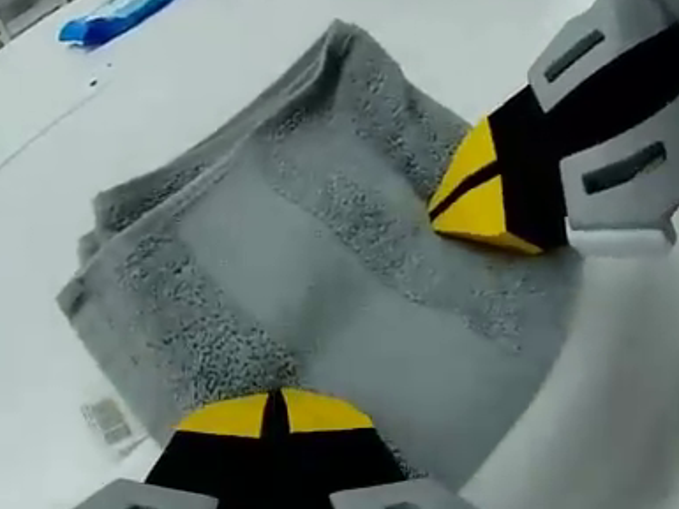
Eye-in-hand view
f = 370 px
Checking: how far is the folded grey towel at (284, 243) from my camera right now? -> around 5.5 inches
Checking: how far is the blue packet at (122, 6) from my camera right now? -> around 13.3 inches
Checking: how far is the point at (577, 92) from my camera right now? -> around 3.6 inches
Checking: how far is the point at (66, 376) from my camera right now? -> around 5.4 inches
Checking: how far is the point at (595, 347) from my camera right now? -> around 5.2 inches
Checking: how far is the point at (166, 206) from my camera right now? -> around 5.6 inches
